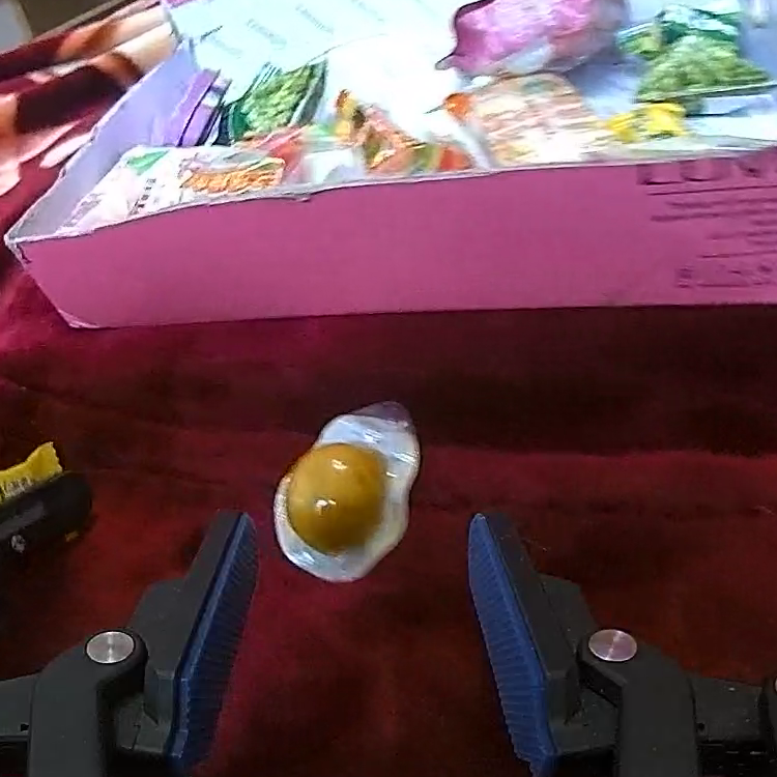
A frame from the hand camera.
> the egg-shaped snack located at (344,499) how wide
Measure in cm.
about 3.1 centimeters
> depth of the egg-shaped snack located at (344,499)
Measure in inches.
about 5.8 inches
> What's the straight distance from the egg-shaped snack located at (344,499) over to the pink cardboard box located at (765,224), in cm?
about 12.2 centimeters
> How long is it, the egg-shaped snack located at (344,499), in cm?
about 4.7 centimeters
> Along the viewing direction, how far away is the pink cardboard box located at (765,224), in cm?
about 12.9 centimeters
